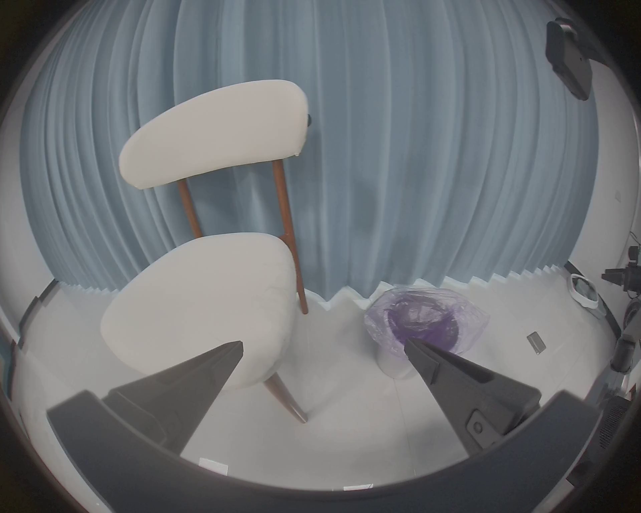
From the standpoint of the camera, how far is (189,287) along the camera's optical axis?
256mm

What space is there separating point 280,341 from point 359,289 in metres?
0.578

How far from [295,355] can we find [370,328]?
350mm

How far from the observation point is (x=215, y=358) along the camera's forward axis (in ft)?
0.221

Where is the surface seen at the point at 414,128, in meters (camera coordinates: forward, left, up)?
(0.435, -0.297, 0.414)

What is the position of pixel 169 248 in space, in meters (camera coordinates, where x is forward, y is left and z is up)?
(0.539, 0.595, 0.035)

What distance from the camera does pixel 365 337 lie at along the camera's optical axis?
639 mm

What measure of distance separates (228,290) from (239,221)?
0.409 metres

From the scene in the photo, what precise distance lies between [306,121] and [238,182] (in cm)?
34.4

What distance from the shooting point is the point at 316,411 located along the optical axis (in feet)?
1.365

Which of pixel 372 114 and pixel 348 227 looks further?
pixel 348 227

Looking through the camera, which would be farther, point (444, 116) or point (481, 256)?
point (481, 256)

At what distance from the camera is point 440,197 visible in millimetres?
484

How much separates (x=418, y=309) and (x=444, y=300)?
90 millimetres

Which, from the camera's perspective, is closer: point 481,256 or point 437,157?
point 437,157

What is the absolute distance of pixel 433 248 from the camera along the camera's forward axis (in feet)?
2.293

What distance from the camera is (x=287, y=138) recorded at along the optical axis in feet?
0.899

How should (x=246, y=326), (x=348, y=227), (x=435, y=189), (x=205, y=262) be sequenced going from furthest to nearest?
1. (x=348, y=227)
2. (x=435, y=189)
3. (x=205, y=262)
4. (x=246, y=326)

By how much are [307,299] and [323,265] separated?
273 mm

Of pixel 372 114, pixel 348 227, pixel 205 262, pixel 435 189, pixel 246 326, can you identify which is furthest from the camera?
pixel 348 227

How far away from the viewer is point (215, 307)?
8.58 inches

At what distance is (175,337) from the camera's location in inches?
6.94

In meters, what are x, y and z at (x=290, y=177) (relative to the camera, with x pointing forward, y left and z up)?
(0.522, 0.100, 0.255)
